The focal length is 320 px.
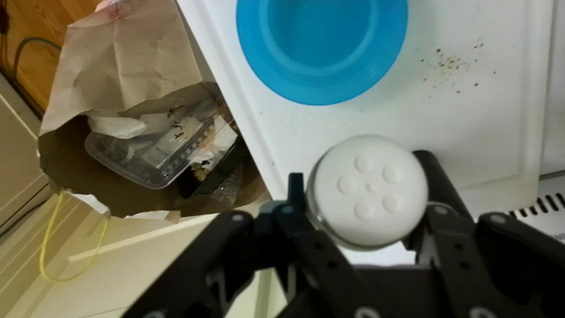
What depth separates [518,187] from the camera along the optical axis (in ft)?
1.177

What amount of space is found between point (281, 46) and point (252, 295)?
402 mm

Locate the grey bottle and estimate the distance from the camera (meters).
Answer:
[370,191], 0.111 meters

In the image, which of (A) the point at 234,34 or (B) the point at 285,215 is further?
(A) the point at 234,34

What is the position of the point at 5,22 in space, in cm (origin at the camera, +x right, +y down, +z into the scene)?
(-107.5, -52.8, 124.6)

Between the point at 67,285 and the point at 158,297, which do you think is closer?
the point at 158,297

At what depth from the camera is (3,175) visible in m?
1.285

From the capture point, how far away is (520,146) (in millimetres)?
330

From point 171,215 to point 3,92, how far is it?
131.6 cm

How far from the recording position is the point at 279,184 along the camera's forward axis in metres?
0.371

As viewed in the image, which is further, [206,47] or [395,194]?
[206,47]

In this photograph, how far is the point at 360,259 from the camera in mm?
425

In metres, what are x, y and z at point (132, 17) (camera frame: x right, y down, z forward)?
(-0.268, -0.252, 0.570)

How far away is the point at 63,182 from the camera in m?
0.458

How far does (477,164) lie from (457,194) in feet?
0.275

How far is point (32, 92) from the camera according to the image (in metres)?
1.407

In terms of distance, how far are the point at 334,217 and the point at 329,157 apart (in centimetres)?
2.1

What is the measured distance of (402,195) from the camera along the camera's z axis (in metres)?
0.110
